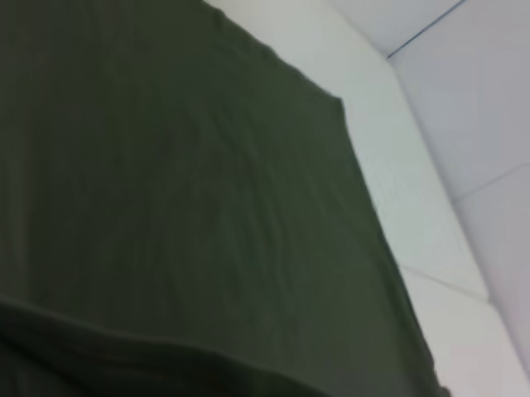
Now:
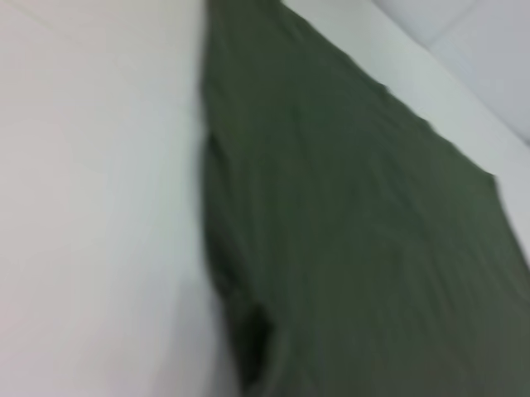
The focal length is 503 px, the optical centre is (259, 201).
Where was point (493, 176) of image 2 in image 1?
[340, 100]
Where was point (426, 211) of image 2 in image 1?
[257, 149]
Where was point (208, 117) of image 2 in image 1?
out of view
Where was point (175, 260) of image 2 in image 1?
out of view
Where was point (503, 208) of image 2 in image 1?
[347, 133]
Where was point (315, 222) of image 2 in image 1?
[107, 182]
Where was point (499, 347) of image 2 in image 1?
[324, 279]
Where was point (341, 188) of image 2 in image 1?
[149, 137]
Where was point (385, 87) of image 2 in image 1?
[221, 11]
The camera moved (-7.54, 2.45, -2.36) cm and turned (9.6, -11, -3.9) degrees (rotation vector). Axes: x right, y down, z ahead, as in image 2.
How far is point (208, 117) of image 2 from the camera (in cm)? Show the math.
In image 1: out of view, so can't triangulate
Estimated depth ≈ 34.7 cm
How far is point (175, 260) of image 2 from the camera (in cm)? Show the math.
In image 1: out of view, so can't triangulate
Estimated depth ≈ 25.8 cm
